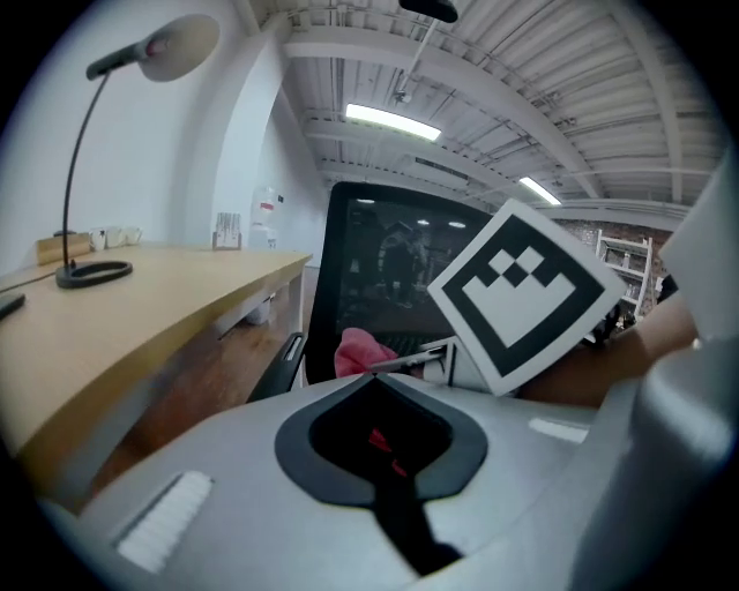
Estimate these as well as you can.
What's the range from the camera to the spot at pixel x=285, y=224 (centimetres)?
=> About 273.9 centimetres from the camera.
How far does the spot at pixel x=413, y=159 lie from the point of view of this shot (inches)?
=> Estimated at 122.2 inches.
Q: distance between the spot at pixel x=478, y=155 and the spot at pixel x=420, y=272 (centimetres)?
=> Somewhere around 406.5 centimetres.
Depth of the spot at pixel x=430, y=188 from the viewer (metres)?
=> About 4.193 metres from the camera.
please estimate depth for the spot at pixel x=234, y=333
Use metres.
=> About 1.213 metres from the camera.
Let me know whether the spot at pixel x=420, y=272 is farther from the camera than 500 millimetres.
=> No
